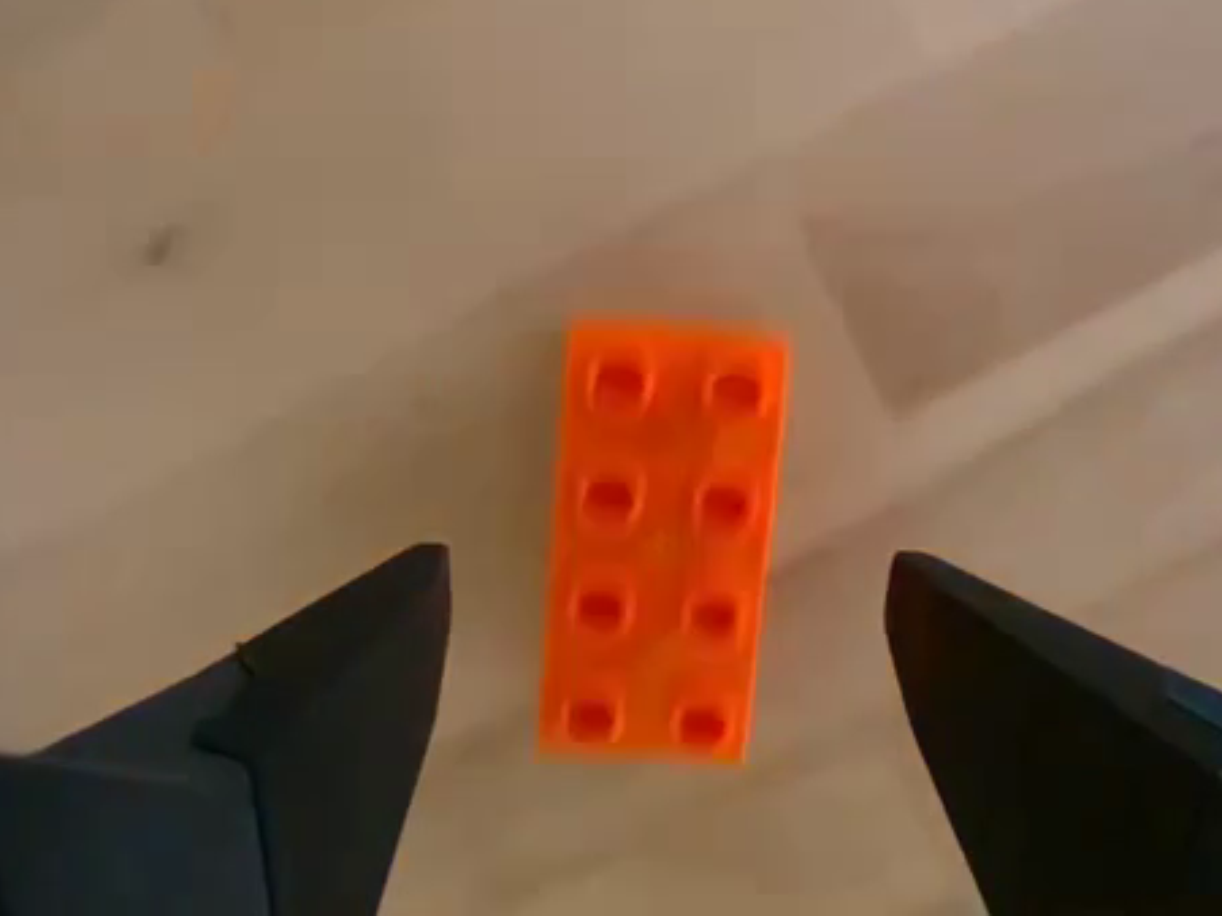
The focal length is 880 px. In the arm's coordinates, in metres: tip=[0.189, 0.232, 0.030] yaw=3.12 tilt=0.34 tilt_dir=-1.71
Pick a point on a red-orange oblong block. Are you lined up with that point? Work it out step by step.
Red-orange oblong block: pixel (662, 537)
Where the gripper would land: (652, 561)
Gap right in the image ≈ 0.001 m
Gap up in the image ≈ 0.004 m
Image right, in the arm's axes = (cos(yaw), sin(yaw)) = (cos(3.12), sin(3.12)) = (-1.000, 0.022)
Image up, in the arm's axes = (-sin(yaw), cos(yaw)) = (-0.022, -1.000)
Move = gap right · image right + gap up · image up = 0.001 · (-1.000, 0.022) + 0.004 · (-0.022, -1.000) = (-0.001, -0.004) m
Goal = tip + move = (0.189, 0.232) + (-0.001, -0.004) = (0.188, 0.228) m
Length of the move = √((-0.001)² + (-0.004)²) = 0.004 m
Lined up (within 0.02 m)? 0.004 < 0.02, so yes
